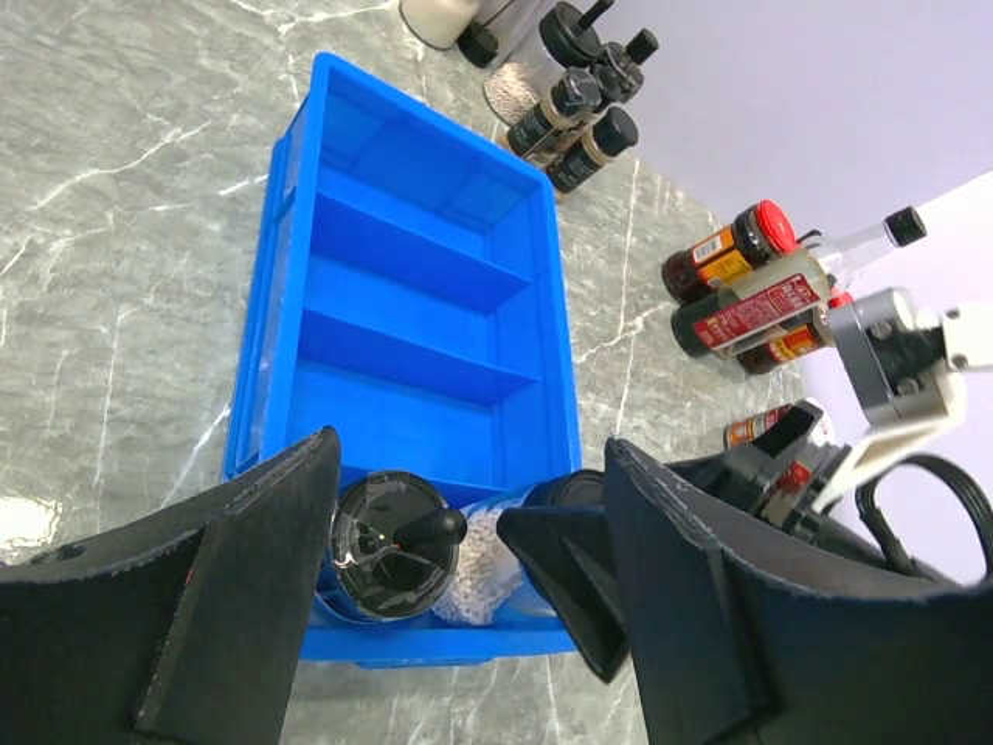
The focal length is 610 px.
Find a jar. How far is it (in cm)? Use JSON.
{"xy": [761, 236], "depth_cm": 63.3}
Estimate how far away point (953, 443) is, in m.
0.760
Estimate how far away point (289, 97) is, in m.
0.460
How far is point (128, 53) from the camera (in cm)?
38.8
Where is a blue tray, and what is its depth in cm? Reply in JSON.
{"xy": [415, 387], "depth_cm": 42.6}
